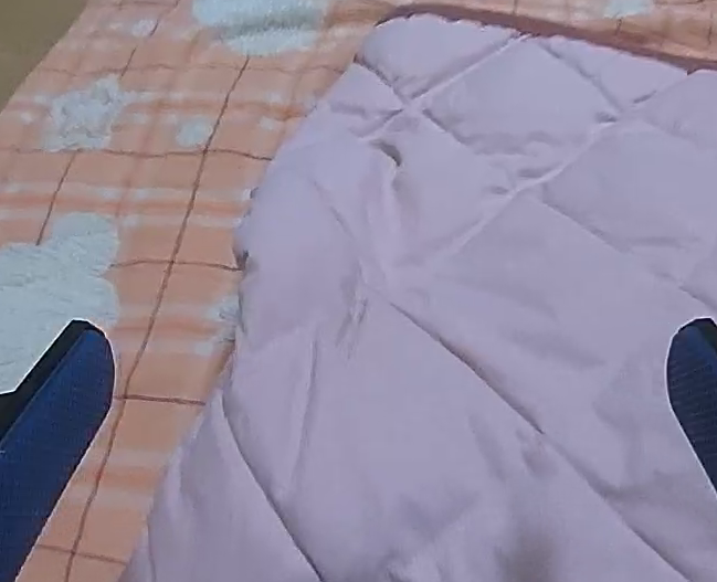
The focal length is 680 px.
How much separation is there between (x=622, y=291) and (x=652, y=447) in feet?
0.186

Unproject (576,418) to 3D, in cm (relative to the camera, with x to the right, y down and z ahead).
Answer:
(6.1, 3.8, 18.6)

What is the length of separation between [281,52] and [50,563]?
1.080ft

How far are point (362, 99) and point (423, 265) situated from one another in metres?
0.099

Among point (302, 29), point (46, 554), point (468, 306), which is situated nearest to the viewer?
point (468, 306)

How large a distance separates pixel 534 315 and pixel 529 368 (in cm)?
2.0

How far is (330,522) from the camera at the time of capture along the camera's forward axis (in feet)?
0.562

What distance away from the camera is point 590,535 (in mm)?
170

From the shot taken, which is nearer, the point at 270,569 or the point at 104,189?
the point at 270,569

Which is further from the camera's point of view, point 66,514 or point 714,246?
point 66,514

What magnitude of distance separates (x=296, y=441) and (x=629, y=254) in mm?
126

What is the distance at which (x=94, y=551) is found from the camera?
0.249 metres

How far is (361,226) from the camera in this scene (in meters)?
0.231

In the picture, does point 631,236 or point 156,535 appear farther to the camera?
point 631,236

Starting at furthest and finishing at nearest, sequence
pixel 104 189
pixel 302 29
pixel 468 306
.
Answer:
pixel 302 29 → pixel 104 189 → pixel 468 306

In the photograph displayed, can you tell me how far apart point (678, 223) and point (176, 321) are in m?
0.221

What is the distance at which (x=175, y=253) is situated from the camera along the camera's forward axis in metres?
0.334

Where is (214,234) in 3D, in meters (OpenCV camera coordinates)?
(-0.073, -0.027, 0.341)

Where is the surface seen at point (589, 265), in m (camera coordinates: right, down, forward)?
(0.077, -0.007, 0.219)

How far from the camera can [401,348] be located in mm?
201

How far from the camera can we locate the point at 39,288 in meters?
0.321

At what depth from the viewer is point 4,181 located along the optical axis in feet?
1.179

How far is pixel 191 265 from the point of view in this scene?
0.330 m
